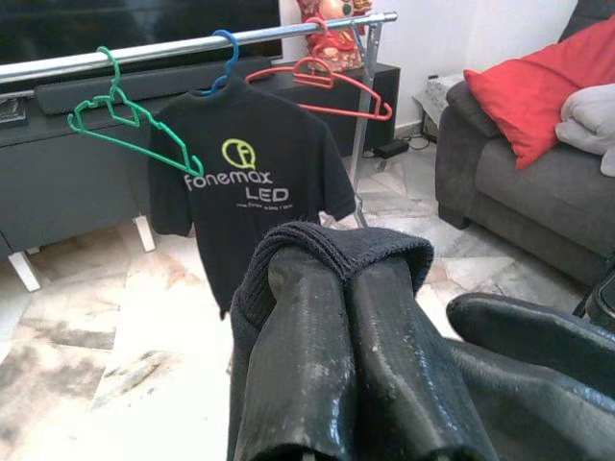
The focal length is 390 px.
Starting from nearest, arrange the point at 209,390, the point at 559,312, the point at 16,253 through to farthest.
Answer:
the point at 559,312
the point at 209,390
the point at 16,253

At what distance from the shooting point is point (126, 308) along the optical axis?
1.216 meters

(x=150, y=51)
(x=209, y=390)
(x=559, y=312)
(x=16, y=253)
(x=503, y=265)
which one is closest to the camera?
(x=559, y=312)

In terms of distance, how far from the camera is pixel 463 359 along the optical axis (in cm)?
9.9

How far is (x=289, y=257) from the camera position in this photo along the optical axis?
0.086 metres

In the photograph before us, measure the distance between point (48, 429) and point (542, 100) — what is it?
1.639m

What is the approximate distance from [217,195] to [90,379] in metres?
0.635

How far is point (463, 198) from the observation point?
1.447 meters

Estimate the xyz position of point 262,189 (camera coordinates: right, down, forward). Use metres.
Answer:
(-0.089, -0.084, 0.796)

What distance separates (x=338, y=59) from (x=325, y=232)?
64.77 inches

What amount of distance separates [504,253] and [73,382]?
56.65 inches

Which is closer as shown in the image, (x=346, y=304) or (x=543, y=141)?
(x=346, y=304)

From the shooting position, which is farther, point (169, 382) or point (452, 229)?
point (452, 229)

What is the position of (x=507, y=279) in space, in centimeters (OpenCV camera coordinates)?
(68.2, 16.8, 130.0)

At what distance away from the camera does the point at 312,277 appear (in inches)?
2.98

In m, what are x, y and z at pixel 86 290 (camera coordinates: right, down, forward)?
(-0.733, 0.202, 1.286)

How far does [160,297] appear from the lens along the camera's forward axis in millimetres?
1249

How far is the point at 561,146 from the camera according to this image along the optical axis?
1.161 m

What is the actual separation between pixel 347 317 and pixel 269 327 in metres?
0.014

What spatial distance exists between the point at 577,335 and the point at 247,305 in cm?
10.2

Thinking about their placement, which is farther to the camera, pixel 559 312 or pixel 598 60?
pixel 598 60

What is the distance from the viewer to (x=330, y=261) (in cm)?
8.1

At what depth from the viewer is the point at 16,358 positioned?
107.7 centimetres
